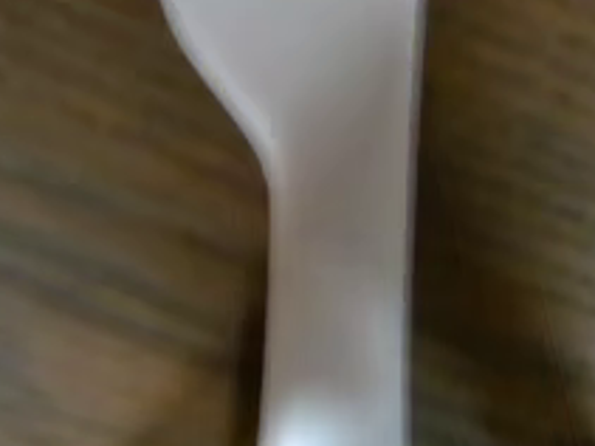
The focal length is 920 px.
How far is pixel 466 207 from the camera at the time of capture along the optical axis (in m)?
0.085

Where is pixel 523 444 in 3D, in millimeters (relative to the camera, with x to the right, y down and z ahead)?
(23, 22, 91)

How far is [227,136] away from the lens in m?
0.085

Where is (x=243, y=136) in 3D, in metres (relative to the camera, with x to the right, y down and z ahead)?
(-0.005, -0.008, 0.085)

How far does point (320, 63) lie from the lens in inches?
3.20

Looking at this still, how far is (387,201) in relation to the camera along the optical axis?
84 millimetres

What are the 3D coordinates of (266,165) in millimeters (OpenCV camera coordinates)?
(-3, -5, 84)

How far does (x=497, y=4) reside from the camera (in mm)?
80

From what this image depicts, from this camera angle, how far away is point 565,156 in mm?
83

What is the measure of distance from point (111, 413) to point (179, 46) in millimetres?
37

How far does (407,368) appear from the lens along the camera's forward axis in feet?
0.294

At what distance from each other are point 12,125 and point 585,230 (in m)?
0.054

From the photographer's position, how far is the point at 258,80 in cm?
8.2

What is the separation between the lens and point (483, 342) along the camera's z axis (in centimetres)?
8.8
